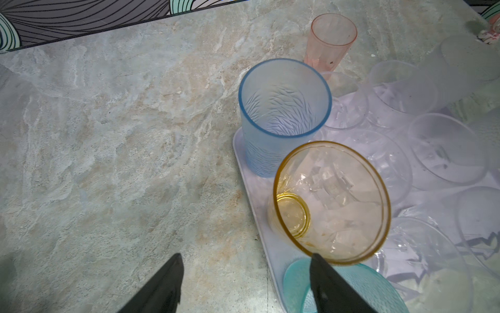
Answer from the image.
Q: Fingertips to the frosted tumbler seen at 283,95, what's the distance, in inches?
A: 6.6 inches
